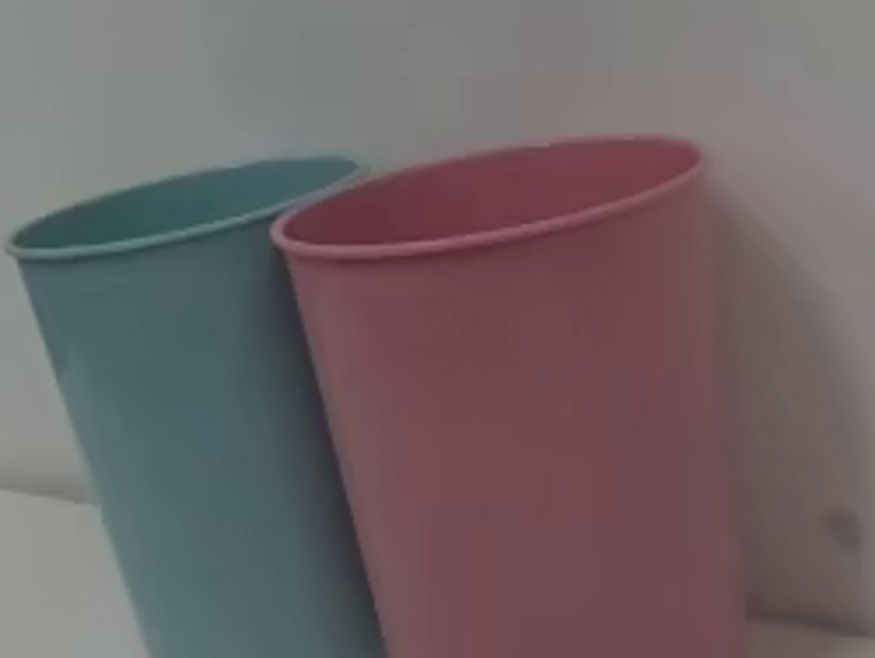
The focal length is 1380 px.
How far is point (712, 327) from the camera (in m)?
0.51
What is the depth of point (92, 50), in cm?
73.9
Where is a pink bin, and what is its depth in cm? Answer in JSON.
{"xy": [526, 411], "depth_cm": 47.0}
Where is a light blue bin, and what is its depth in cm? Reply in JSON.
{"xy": [183, 365], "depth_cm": 56.3}
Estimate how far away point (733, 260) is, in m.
0.57
